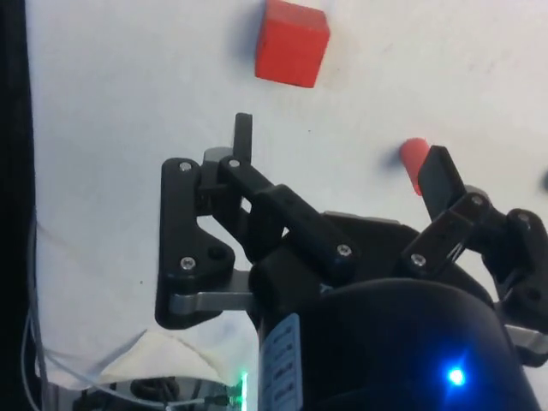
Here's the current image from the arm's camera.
What distance is the red cube at pixel 293,42 from the camera at?
~16.2 inches.
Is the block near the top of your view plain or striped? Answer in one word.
Plain
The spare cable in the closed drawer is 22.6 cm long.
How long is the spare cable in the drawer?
22.6 cm
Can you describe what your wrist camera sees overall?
A black two-fingered gripper with a glowing blue light is open above a white surface. A red block sits near the top of the view, and a smaller rounded red object lies close to the right finger. Some cables and a green light are visible at the lower left.
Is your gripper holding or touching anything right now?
No, the gripper is open and doesn't appear to be holding anything.
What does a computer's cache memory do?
It keeps frequently used data close to the processor so it can be accessed quickly.
